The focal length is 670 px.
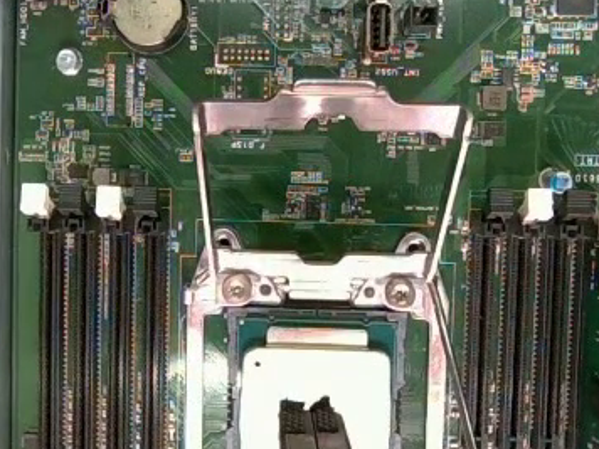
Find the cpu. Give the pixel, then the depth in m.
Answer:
(320,377), 0.190 m

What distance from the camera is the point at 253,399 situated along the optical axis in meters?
0.191

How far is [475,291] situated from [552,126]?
2.09 inches

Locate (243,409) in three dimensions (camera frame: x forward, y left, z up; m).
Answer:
(0.192, 0.016, -0.053)

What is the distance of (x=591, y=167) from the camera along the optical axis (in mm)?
197

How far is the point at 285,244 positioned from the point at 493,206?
61mm

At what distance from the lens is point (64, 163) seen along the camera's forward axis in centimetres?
19.5

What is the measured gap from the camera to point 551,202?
180 millimetres

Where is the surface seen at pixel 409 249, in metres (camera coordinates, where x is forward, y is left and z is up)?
(0.197, -0.032, -0.007)

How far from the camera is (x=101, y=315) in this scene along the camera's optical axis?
7.69 inches

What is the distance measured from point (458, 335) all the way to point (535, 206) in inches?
1.78

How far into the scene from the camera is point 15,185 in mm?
195

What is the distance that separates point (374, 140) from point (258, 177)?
1.40 inches

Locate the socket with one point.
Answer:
(234, 407)

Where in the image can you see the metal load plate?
(328,110)

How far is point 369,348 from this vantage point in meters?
0.193

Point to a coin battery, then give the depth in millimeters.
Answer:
(147, 9), 187 millimeters

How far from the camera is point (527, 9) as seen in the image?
0.194 metres
